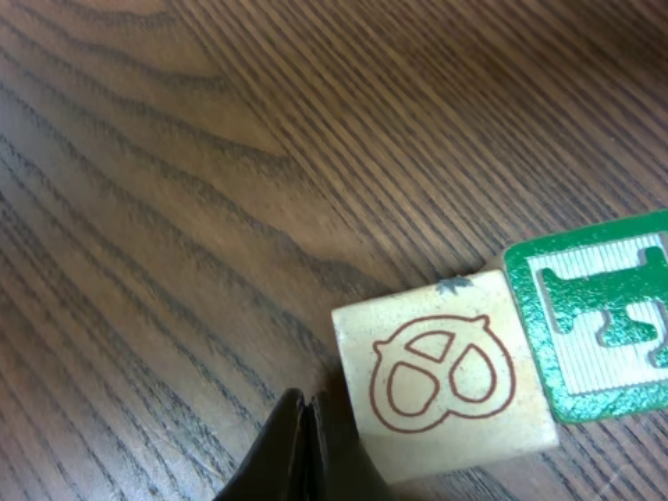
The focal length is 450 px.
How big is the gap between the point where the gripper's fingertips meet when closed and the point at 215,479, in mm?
29

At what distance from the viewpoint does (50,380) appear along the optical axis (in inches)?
4.40

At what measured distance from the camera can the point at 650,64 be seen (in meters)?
0.12

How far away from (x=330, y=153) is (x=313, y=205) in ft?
0.05

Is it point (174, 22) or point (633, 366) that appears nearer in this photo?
point (633, 366)

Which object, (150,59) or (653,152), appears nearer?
(653,152)

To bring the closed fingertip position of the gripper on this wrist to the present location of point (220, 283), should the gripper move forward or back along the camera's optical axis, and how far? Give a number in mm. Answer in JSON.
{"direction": "forward", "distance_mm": 19}

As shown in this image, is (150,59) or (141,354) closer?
(141,354)

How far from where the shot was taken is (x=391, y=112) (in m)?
0.12

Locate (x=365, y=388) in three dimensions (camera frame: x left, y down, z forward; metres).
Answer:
(-0.005, 0.023, 0.075)

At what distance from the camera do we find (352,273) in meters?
0.11

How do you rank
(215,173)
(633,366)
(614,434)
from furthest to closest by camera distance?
(215,173) > (614,434) > (633,366)

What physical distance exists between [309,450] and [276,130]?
8.2 cm

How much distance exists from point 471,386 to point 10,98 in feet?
0.51

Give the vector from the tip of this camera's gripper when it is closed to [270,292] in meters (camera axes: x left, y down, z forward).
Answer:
(0.010, -0.024, 0.017)

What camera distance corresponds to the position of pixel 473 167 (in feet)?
0.37

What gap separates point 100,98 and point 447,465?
0.434 feet

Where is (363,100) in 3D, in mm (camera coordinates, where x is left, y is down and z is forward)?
(-8, -40, 121)

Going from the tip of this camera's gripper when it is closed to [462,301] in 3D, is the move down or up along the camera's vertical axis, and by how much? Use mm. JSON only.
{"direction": "up", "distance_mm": 26}

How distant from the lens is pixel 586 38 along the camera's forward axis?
0.391ft

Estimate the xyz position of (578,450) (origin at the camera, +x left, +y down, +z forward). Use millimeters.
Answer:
(-51, 42, 97)

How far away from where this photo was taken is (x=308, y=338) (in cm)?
10.8

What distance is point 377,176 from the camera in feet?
0.38

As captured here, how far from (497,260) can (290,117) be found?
70mm

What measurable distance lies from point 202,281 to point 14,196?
0.07 m

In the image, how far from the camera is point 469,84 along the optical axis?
120 millimetres

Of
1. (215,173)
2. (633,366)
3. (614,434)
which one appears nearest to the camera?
(633,366)
